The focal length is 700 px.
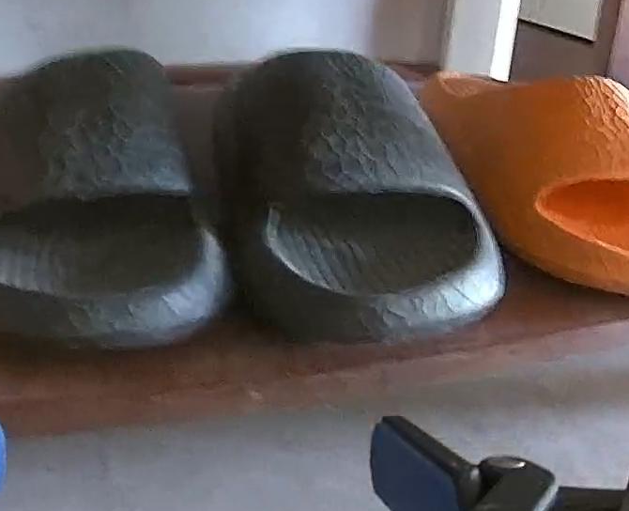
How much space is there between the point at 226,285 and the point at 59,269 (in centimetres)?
6.2

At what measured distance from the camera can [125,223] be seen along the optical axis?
0.263 meters

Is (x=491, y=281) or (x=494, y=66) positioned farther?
(x=494, y=66)

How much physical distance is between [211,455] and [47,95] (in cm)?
17.7

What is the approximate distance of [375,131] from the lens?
29.6 cm

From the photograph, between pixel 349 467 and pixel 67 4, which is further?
pixel 67 4

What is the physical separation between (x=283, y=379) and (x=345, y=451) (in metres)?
0.084

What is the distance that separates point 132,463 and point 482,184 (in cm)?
22.5

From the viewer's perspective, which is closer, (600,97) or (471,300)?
(471,300)

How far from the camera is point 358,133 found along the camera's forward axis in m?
0.293

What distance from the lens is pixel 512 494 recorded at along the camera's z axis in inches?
3.55

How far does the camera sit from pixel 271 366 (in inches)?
9.95

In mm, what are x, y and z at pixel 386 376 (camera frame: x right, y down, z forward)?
(28, 46, 268)

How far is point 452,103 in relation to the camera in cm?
41.9

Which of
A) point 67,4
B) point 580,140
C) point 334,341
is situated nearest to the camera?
point 334,341

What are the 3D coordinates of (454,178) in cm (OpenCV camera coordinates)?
(6.3, -3.4, 30.6)

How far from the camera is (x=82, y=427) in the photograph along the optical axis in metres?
0.236

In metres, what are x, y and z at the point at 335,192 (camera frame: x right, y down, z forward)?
(0.009, -0.025, 0.276)

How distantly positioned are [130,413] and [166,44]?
0.402m

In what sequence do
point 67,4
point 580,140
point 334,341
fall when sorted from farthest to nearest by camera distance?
point 67,4 > point 580,140 > point 334,341

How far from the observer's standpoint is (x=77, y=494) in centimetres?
27.9

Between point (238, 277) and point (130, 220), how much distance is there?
0.156 ft

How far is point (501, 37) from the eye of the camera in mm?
632
